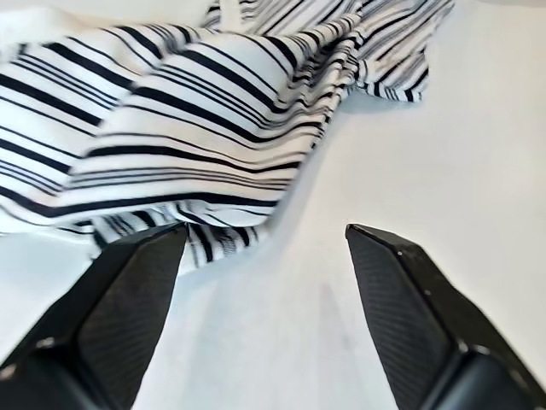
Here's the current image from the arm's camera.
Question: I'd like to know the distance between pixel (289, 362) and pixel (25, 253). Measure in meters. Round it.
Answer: 0.15 meters

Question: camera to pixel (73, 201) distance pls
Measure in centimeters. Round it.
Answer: 11 centimeters

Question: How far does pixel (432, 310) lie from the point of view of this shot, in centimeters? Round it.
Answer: 5 centimeters

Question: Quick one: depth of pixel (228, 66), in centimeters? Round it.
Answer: 14 centimeters

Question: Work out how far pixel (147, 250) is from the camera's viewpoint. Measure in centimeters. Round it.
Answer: 7 centimeters

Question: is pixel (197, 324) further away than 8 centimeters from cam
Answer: Yes

